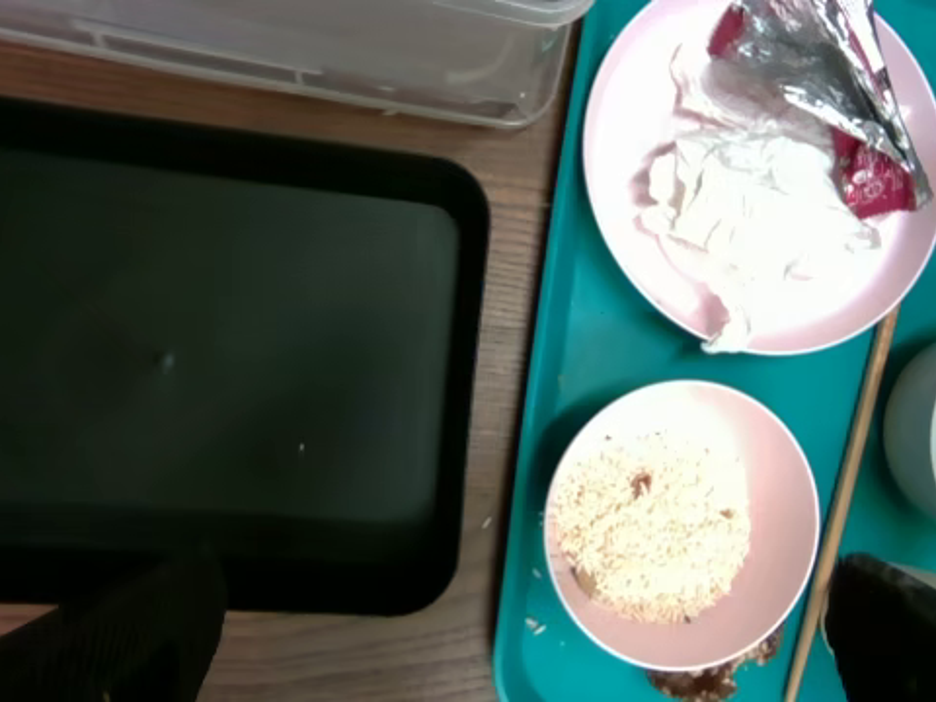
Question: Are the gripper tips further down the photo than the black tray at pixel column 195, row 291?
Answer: yes

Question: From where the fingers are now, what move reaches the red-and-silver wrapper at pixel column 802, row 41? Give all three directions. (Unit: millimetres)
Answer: right 122 millimeters, up 73 millimeters and forward 242 millimeters

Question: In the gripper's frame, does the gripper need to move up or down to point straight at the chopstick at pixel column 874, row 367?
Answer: down

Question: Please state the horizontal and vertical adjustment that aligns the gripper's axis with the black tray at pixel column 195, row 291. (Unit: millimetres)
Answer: left 145 millimeters and down 25 millimeters

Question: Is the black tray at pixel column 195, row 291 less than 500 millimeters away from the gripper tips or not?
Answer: yes

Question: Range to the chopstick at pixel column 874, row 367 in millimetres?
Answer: 323 millimeters

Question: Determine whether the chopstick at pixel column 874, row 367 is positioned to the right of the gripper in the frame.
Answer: yes

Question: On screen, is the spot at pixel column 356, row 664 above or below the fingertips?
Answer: below

